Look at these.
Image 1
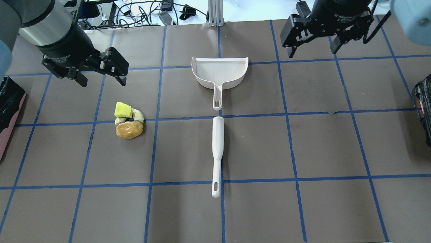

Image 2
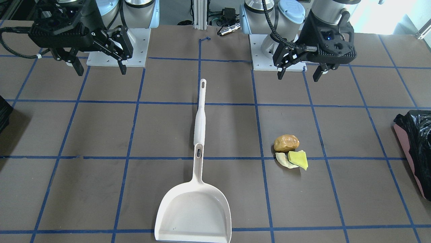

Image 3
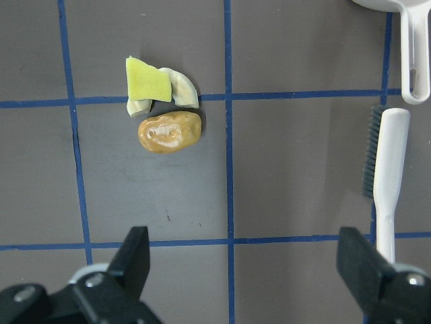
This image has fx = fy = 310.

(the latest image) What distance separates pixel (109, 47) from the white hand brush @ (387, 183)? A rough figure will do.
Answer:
45 cm
